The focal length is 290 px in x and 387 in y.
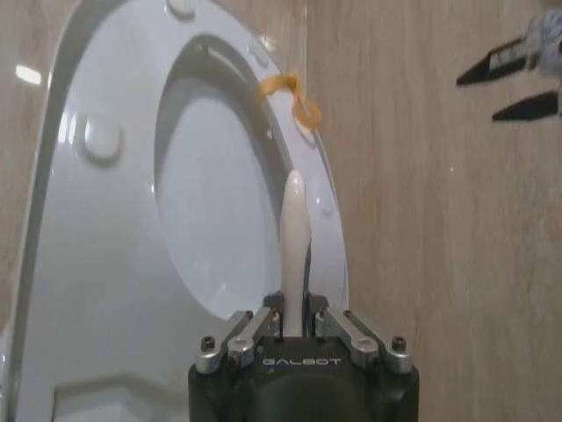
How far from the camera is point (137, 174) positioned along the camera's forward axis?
0.952 ft

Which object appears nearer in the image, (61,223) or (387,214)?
(61,223)

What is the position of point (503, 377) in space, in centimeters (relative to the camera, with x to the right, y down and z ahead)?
(41.7, 23.3, 54.0)

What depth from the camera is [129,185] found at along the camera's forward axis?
11.09 inches

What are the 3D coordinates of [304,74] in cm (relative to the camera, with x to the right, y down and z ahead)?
(7.1, -37.2, 101.8)

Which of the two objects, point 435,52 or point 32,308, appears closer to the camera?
point 32,308

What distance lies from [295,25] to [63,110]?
882 millimetres

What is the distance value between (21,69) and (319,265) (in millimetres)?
600

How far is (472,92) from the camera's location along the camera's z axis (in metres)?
0.625

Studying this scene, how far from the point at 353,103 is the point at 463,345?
55.9cm

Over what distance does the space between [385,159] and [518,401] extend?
0.470m

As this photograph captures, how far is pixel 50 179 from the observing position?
242mm

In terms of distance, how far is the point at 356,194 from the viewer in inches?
32.67

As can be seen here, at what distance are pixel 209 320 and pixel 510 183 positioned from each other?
1.961 feet

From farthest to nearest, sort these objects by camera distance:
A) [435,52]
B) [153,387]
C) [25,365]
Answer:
[435,52], [153,387], [25,365]

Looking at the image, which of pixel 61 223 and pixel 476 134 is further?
pixel 476 134

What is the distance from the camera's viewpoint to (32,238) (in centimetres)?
22.5

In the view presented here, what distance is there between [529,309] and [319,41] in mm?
829

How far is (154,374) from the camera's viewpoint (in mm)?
272

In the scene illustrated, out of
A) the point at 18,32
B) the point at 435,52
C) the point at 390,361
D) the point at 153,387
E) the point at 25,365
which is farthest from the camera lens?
the point at 435,52

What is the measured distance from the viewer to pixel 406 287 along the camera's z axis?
2.291 ft

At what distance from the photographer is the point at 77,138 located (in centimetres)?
26.7

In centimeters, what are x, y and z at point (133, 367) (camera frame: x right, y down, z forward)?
(-13.9, 10.6, 26.2)
